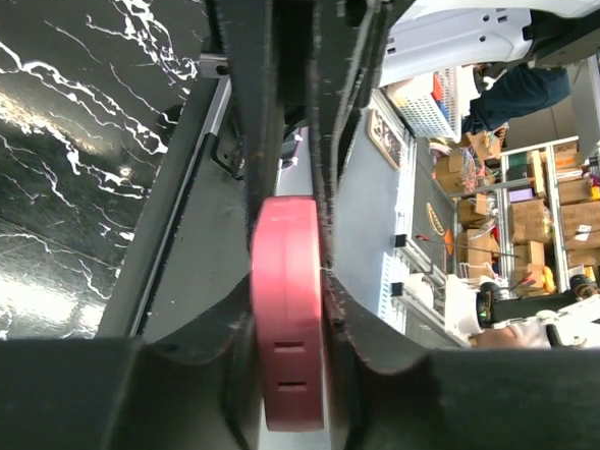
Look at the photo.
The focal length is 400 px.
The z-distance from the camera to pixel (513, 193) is 375 cm.
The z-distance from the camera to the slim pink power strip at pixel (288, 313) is 10 cm.
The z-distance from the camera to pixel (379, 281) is 78 cm.
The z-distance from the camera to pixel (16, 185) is 31 cm.
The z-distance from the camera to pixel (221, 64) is 18 cm.
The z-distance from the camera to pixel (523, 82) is 149 cm.
